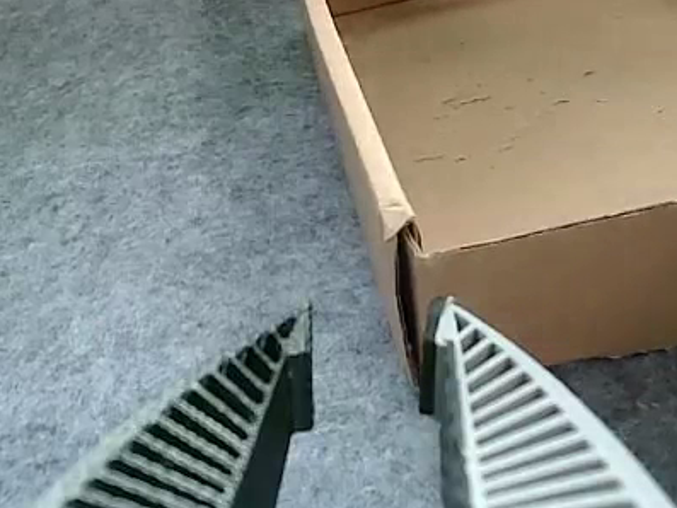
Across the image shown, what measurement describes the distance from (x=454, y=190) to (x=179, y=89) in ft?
0.422

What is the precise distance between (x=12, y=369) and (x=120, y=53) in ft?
0.535

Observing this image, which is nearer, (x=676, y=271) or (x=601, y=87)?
(x=676, y=271)

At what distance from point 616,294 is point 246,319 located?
10.4cm

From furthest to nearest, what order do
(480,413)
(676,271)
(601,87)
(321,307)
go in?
(601,87) → (321,307) → (676,271) → (480,413)

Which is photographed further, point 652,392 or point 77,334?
point 77,334

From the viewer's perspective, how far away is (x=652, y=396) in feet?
0.631

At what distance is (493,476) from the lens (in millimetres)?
90

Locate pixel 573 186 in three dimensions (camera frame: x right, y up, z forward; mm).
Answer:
(74, 21, 239)

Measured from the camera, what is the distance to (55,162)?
288 mm

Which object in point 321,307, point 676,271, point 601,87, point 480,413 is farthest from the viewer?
point 601,87

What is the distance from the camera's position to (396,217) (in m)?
0.148

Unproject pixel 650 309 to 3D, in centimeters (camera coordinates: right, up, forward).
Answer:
(7.3, -1.3, 18.1)

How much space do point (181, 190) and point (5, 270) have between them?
0.062 metres

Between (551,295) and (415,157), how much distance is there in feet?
0.337

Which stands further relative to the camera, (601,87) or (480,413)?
(601,87)

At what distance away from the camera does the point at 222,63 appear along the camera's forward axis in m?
0.319

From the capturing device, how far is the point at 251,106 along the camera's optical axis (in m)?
0.295

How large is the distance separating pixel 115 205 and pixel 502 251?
0.524ft

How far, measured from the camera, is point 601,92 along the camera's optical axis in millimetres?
266

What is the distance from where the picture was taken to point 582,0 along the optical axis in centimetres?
30.4

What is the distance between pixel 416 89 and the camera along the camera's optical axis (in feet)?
0.930

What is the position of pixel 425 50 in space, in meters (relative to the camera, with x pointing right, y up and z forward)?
(0.034, 0.080, 0.299)
